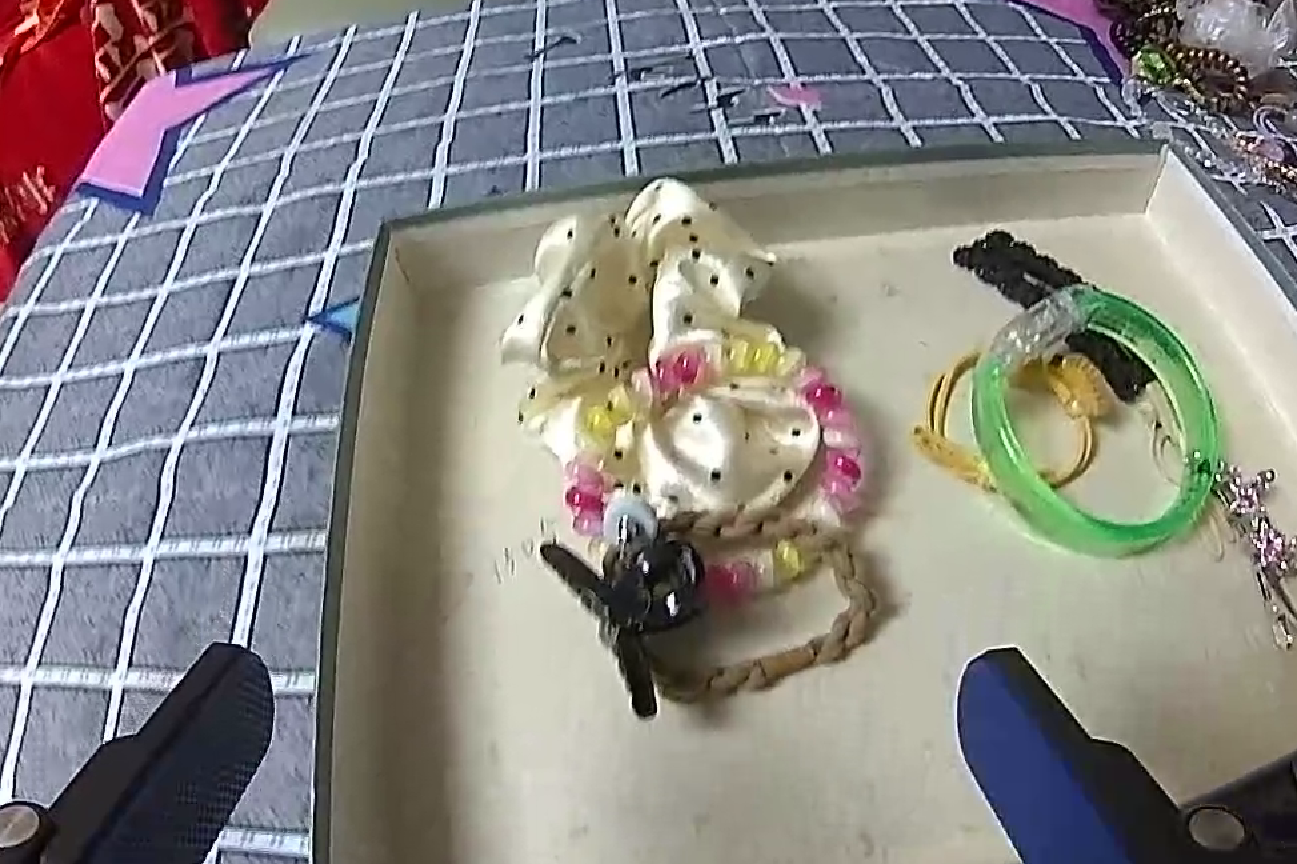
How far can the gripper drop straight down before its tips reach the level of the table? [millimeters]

61 mm

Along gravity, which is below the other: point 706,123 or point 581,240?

point 706,123

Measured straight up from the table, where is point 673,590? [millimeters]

27 mm

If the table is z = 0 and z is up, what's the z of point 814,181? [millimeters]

27 mm

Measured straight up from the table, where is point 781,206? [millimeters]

19 mm

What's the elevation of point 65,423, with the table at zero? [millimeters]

0 mm

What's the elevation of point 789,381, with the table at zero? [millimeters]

27 mm

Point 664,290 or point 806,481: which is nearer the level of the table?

point 806,481

